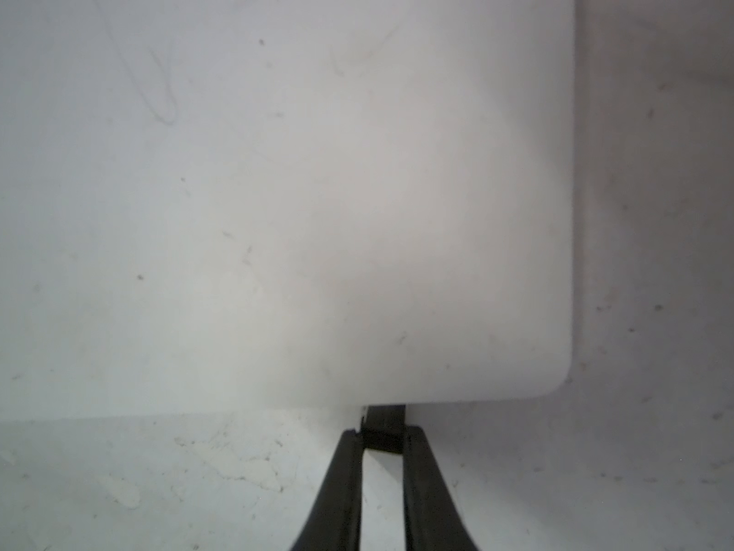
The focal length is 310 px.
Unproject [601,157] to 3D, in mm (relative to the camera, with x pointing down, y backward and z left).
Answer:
(-29, -79, -62)

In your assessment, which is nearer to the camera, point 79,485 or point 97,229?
point 97,229

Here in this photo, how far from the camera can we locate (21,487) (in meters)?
0.122

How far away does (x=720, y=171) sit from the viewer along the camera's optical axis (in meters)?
0.076

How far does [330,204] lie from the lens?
3.29 inches

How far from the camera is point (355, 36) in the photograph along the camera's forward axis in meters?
0.075

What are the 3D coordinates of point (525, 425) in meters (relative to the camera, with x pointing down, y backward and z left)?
(0.044, -0.097, -0.051)

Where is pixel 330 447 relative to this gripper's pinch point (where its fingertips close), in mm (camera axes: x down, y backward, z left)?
(5, -10, 17)

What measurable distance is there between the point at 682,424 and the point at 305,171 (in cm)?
13.1

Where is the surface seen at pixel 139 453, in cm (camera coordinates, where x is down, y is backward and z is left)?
(5.8, -11.3, 7.9)

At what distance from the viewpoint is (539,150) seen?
80 millimetres

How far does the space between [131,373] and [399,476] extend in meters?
0.094

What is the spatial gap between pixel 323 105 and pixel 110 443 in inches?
5.04

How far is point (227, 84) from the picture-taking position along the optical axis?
0.080 meters

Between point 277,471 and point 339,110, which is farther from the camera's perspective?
point 277,471

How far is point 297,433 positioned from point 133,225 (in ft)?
0.254

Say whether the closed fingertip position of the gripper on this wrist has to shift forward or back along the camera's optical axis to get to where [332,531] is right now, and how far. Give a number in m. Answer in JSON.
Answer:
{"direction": "back", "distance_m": 0.035}

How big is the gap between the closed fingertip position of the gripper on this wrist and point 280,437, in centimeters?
3.5

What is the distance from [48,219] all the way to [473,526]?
160 mm

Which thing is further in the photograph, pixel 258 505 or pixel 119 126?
pixel 258 505

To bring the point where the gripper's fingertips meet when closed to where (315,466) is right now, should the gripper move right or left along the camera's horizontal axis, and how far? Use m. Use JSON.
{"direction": "left", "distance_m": 0.022}

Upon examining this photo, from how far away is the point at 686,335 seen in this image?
0.086 metres

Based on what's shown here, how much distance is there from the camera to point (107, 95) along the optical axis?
82mm

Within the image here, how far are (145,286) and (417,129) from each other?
89 millimetres

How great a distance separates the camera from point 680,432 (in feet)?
0.300
